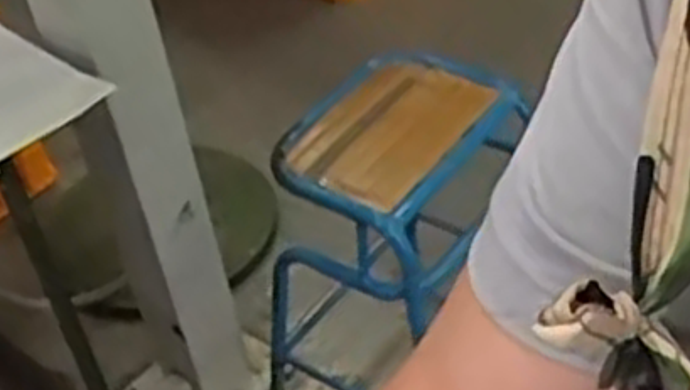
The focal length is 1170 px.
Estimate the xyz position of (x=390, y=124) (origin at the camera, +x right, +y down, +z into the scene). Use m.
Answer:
(0.057, -0.089, 1.470)

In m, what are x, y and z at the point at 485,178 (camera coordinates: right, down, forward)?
(0.177, -0.022, 1.472)

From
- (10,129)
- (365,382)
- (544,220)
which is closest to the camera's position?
(544,220)

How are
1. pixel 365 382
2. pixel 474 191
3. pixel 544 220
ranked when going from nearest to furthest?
pixel 544 220
pixel 474 191
pixel 365 382

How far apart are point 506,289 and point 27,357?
5.243ft

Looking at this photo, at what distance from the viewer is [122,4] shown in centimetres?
128.3

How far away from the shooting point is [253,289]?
1.871 m

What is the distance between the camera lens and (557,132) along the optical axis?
1.101 feet

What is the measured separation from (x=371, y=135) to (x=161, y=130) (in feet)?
0.830

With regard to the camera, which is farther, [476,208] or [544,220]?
[476,208]

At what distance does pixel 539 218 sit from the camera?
1.096ft

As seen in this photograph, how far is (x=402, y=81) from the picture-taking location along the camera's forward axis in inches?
60.38

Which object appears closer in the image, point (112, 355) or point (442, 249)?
point (442, 249)

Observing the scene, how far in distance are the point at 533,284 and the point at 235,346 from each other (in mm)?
1419

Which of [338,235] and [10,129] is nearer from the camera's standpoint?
[10,129]

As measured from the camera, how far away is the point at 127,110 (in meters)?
1.332

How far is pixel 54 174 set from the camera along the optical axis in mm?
2036

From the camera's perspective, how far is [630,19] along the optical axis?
0.305 m

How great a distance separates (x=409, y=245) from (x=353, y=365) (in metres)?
0.437

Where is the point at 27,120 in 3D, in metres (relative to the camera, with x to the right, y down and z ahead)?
(-0.314, -0.073, 1.196)

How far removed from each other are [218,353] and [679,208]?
145.5 cm

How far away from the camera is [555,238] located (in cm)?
32.6

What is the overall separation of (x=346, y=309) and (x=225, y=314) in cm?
20.1
